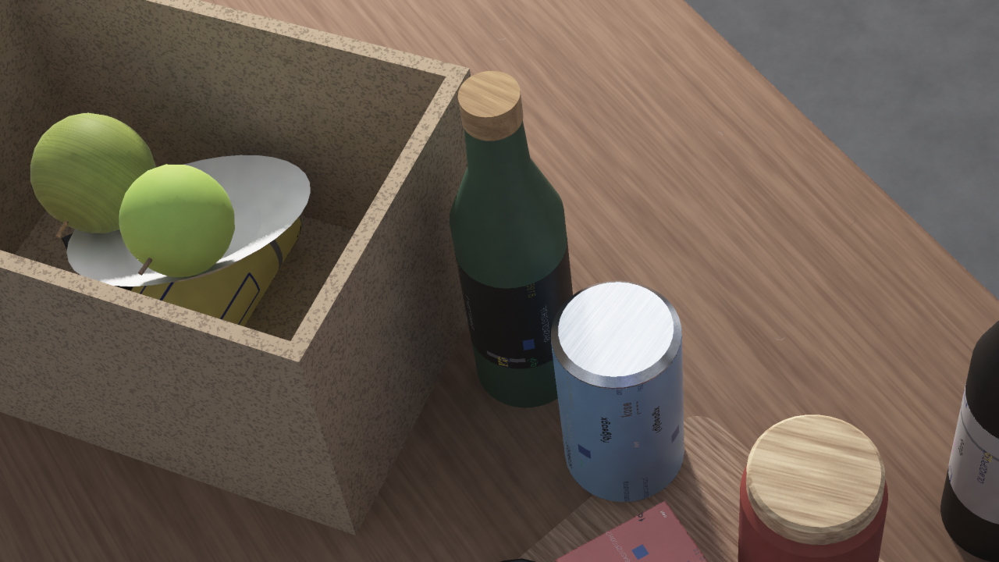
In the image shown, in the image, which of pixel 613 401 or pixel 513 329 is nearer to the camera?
pixel 613 401

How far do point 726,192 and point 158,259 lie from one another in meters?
0.37

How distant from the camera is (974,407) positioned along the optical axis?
844 mm

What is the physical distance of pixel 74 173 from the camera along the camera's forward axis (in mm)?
959

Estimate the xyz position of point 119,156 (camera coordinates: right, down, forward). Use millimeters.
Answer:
(-207, -68, 966)

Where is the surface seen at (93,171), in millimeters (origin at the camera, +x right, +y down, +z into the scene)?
(-220, -59, 960)

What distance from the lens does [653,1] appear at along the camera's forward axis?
1.20 metres

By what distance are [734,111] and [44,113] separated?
43.4 cm

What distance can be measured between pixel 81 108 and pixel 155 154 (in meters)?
0.05

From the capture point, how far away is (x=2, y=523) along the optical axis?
999mm

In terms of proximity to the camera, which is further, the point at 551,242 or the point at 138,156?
the point at 138,156

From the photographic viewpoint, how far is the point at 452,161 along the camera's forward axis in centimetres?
95.5

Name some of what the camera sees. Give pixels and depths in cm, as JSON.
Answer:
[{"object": "bottle", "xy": [508, 246], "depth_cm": 89.7}]

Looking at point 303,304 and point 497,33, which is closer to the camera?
point 303,304

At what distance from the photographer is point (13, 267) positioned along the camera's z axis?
88.9cm

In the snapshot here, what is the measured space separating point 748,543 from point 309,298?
34.5 cm

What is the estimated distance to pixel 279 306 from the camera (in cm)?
106.9

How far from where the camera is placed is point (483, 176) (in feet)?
2.87
